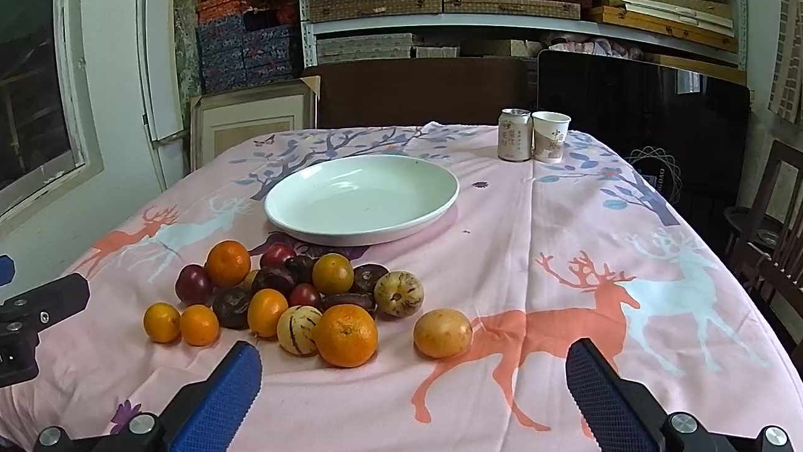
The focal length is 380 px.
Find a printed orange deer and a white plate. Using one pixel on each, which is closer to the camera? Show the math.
Printed orange deer: at (510, 335), depth ~ 29.3 cm
White plate: at (352, 201), depth ~ 52.8 cm
Depths: 29.3 < 52.8
Closer: printed orange deer
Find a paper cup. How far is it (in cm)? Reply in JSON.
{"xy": [548, 126], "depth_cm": 63.0}
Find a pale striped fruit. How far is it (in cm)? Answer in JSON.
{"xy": [297, 324], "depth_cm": 27.8}
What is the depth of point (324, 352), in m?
0.26
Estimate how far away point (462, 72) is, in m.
1.35
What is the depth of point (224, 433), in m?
0.08
